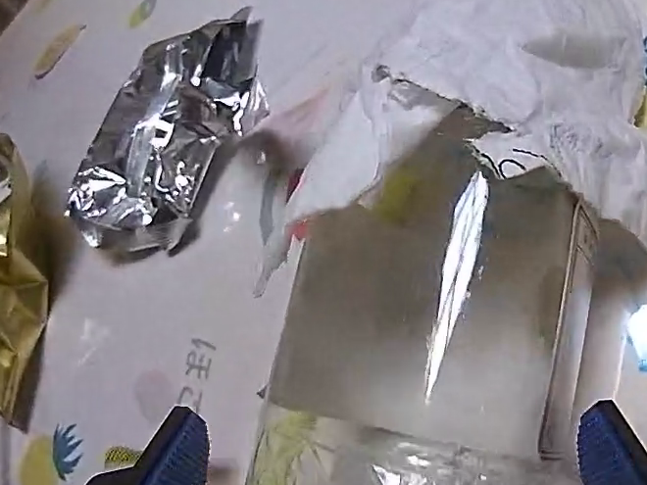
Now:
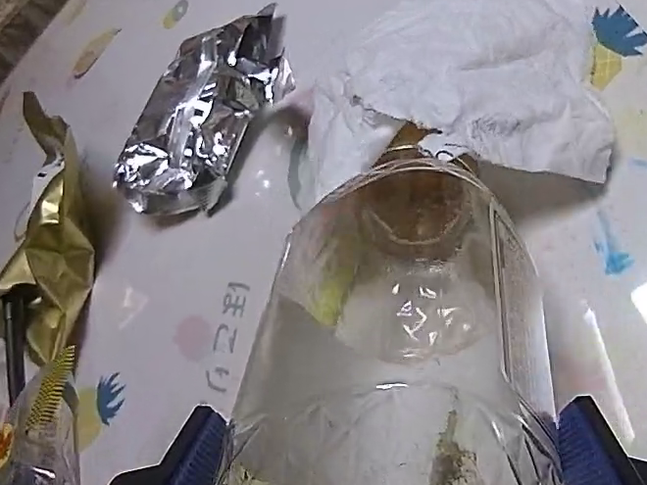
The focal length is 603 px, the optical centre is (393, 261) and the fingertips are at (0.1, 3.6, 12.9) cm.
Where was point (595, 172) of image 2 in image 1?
out of view
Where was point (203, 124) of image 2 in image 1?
[164, 150]
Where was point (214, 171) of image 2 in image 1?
[175, 208]
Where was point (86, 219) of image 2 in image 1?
[41, 245]
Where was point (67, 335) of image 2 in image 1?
[19, 377]
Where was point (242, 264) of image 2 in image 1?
[207, 315]
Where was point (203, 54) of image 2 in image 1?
[167, 64]
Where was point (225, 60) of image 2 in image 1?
[189, 77]
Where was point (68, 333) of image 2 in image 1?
[20, 375]
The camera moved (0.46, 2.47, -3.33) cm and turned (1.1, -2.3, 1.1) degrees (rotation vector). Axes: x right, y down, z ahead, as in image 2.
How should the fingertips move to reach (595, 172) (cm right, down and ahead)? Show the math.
In image 1: out of view, so can't triangulate
Depth: about 17.2 cm
Right of the camera: about 6.0 cm
Down from the camera: about -2.6 cm
From the fingertips = (right, down, depth) - fingertips = (6.0, -2.6, 17.2) - (0.1, 3.6, 12.9) = (5.9, -6.2, 4.3) cm
Between the fingers? no
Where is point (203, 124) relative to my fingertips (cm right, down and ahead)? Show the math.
In image 1: (164, 150)
Lens distortion: significant, but it mostly cancels in the depth
Without the rotation = (164, 150) rotated by (-1.1, 2.3, -1.1) degrees = (190, 168)
Disparity in y = 168 - 124 = 44 px
Pixels from centre = 168 - 261 = -93 px
Depth = (focal length * move down - pixels from centre * move ahead) / disparity = (603 * 2.47 - (-93) * (-3.33)) / 44 = (1489.41 - 309.69) / 44 = 1179.72 / 44 = 26.8 cm
Right of the camera: about -9.0 cm
Down from the camera: about -6.4 cm
From the fingertips = (right, down, depth) - fingertips = (-9.0, -6.4, 26.8) - (0.1, 3.6, 12.9) = (-9.1, -10.0, 13.9) cm
Between the fingers? no
